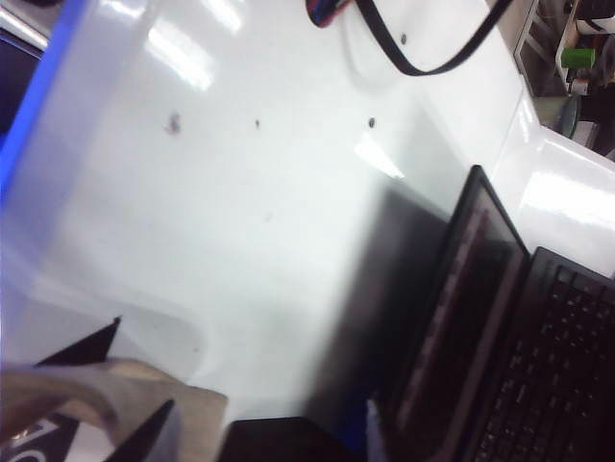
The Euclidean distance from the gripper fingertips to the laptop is 40 centimeters.
